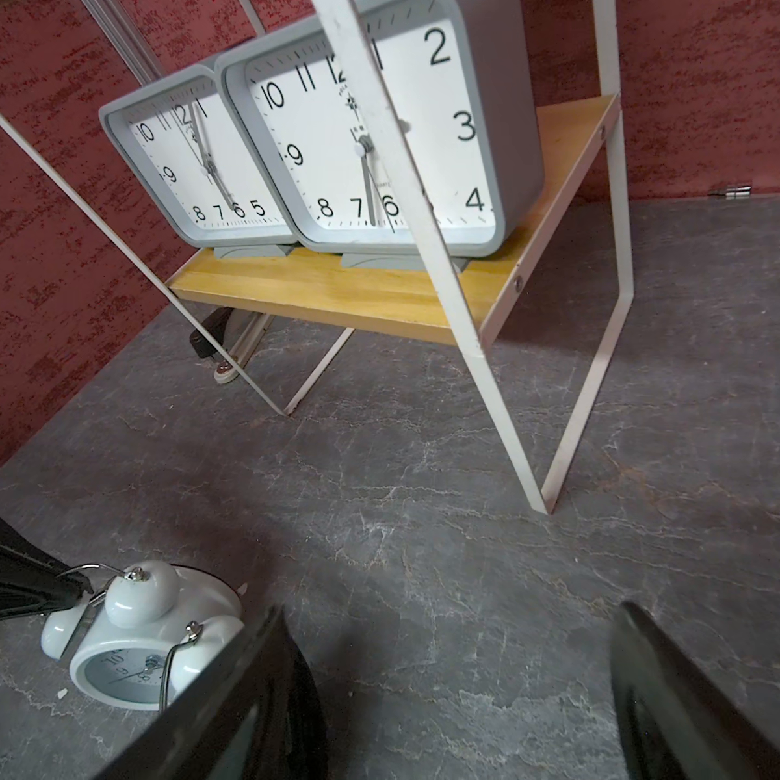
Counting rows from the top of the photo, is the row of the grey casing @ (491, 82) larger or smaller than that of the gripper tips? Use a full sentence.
The row number is smaller for the grey casing @ (491, 82).
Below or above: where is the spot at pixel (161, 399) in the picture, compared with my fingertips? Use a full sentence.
In the picture, the spot at pixel (161, 399) is above the fingertips.
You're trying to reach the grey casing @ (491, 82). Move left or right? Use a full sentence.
The grey casing @ (491, 82) lies to the gripper's right.
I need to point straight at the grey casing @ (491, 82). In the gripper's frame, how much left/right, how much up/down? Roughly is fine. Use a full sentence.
To center the grey casing @ (491, 82) on the tool axis, the gripper moves 2 cm right and 11 cm up.
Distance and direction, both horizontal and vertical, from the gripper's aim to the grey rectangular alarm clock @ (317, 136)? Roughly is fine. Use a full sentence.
Lining up the fingers on the grey rectangular alarm clock @ (317, 136) means moving them 7 cm left and 9 cm up.
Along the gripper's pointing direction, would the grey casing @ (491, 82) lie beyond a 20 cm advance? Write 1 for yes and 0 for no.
0
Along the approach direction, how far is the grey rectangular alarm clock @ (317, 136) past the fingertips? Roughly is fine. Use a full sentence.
Ignoring sideways offset, the grey rectangular alarm clock @ (317, 136) is ahead of the fingertips along the tool axis by 19 cm.
